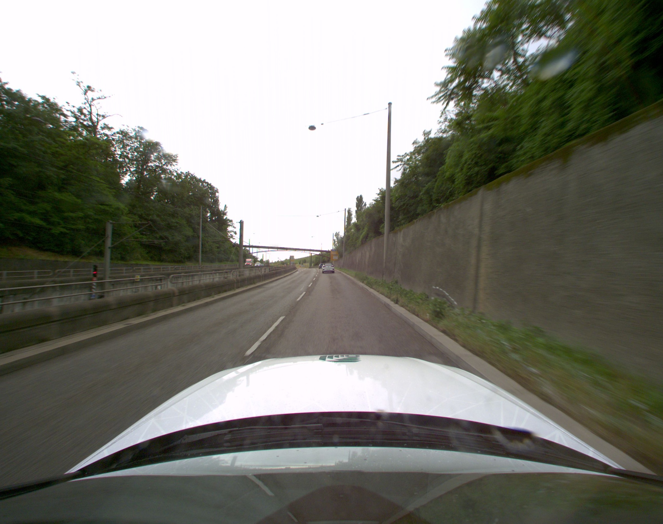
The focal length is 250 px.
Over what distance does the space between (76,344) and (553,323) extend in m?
8.08

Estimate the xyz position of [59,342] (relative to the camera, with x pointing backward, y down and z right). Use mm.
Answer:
(-4549, 1486, -5063)

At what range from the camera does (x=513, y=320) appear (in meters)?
4.55

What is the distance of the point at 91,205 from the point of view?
87.2 ft

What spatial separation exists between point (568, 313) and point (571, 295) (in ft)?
0.83

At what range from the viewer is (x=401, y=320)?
21.4ft

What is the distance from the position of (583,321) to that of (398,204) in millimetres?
14130

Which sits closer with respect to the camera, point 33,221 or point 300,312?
point 300,312

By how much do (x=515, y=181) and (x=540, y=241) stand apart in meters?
1.43

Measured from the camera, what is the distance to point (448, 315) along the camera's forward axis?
5700 millimetres

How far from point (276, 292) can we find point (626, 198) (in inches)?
492

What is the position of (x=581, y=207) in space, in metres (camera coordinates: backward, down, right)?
(-3.50, -0.74, 3.46)

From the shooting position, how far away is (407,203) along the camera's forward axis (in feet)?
50.6

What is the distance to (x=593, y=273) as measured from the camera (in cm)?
326

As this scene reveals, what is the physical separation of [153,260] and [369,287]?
117 feet

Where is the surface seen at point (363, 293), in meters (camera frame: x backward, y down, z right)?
(-12.36, 1.62, 1.38)

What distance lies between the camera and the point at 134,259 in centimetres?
3198

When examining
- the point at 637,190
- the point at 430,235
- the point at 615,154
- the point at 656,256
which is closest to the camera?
the point at 656,256

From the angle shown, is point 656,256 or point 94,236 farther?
point 94,236

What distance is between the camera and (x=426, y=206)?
12.7 meters

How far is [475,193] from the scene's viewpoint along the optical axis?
6311 mm

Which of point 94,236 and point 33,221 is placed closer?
point 33,221

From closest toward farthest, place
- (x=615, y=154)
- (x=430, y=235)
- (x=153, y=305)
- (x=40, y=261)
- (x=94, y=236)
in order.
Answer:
(x=615, y=154) → (x=153, y=305) → (x=430, y=235) → (x=40, y=261) → (x=94, y=236)
